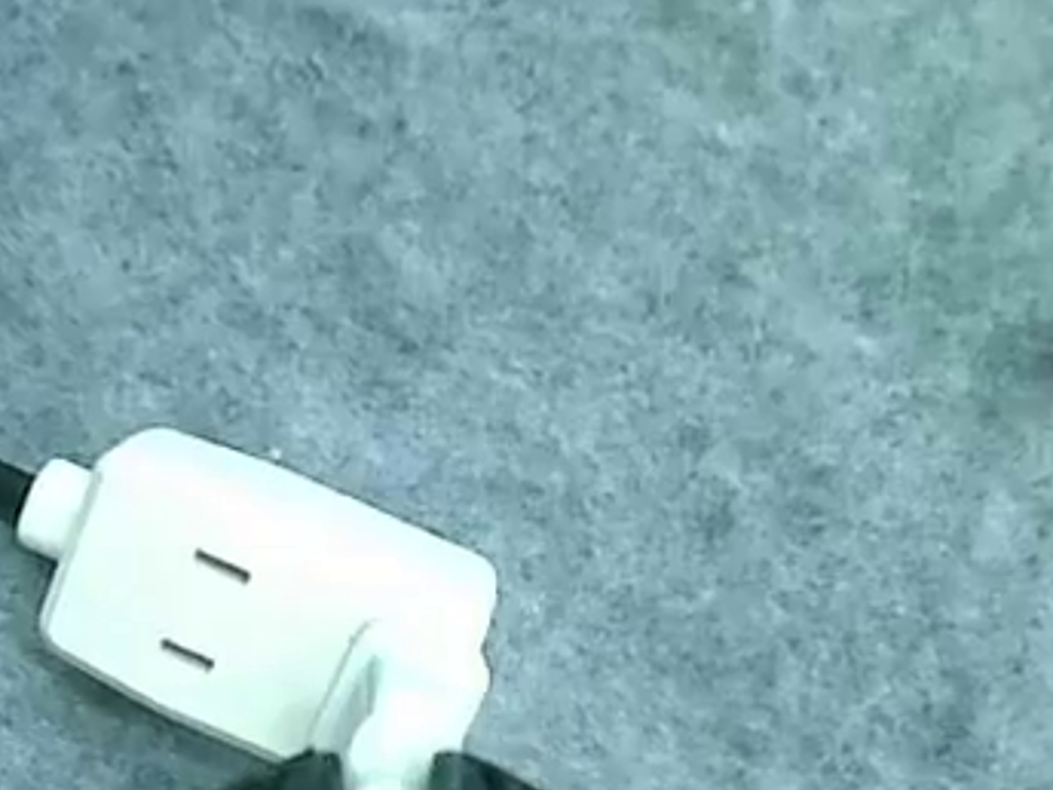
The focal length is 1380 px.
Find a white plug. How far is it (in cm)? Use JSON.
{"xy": [215, 589], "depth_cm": 15.9}
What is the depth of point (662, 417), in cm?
17.2
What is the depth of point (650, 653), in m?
0.180
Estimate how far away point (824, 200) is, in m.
0.165
